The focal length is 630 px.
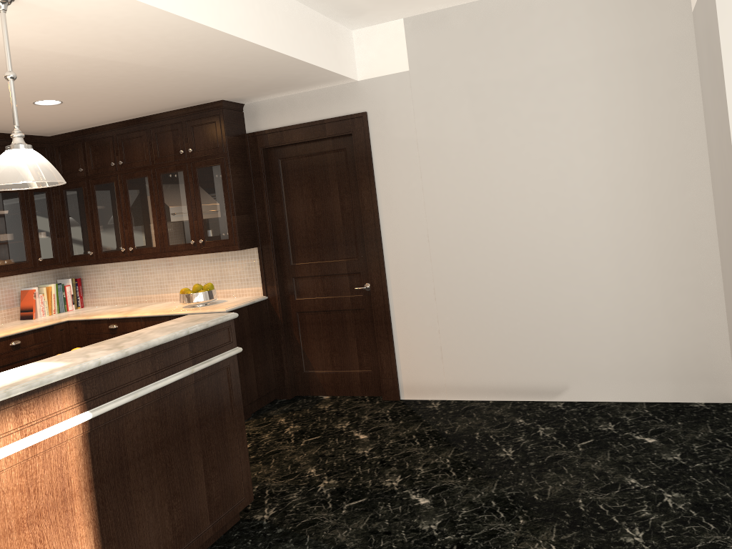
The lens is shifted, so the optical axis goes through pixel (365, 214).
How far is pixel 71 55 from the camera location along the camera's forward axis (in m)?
3.50

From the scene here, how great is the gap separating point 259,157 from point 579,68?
8.80 ft

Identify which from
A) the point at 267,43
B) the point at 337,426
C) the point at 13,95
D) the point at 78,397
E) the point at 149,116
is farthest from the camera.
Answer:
the point at 149,116

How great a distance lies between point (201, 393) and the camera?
3.05 meters

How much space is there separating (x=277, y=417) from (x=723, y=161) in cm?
362

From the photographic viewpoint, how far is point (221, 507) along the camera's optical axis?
310cm

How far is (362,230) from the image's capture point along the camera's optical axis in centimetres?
522

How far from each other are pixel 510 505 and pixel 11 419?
7.55 feet

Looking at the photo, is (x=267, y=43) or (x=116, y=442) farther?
(x=267, y=43)

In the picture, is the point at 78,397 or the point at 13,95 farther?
the point at 13,95

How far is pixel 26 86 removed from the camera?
406 centimetres

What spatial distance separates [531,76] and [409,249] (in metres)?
1.59

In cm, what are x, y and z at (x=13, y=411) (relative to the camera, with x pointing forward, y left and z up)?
(215, 120, -67)

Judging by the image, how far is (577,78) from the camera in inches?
175

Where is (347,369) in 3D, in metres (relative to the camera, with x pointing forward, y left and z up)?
(5.35, 0.15, -1.31)

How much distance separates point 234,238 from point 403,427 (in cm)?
206

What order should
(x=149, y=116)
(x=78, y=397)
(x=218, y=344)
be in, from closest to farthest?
(x=78, y=397)
(x=218, y=344)
(x=149, y=116)

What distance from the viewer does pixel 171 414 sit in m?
2.84

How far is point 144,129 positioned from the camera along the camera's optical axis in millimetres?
5558

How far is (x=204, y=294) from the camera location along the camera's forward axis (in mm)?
5239

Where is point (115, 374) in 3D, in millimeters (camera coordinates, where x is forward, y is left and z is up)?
(2573, 1021, -653)

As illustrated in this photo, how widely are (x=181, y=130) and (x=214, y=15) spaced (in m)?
2.23

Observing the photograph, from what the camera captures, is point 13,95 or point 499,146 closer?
point 13,95
